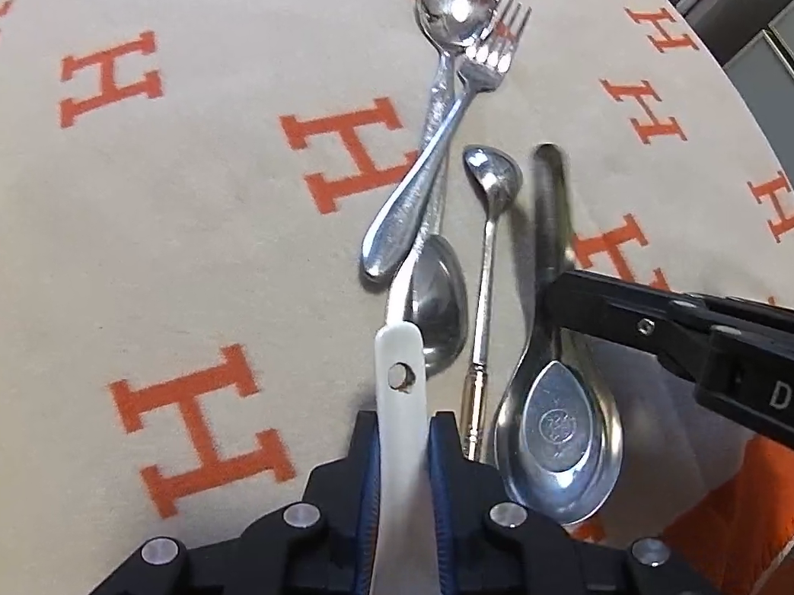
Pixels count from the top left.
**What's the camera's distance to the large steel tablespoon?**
The distance between the lens and the large steel tablespoon is 19.1 cm.

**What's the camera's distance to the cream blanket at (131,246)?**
The distance between the lens and the cream blanket is 13.7 cm.

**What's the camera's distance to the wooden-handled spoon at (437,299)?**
The distance between the lens and the wooden-handled spoon at (437,299) is 15.5 cm.

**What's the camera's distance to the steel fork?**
The distance between the lens and the steel fork is 19.7 cm.

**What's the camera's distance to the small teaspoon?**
The distance between the lens and the small teaspoon is 17.8 cm.

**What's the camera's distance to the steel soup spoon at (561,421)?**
The distance between the lens and the steel soup spoon at (561,421) is 15.2 cm.

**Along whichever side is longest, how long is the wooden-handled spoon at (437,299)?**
A ruler laid along the wooden-handled spoon at (437,299) would read about 4.8 cm.

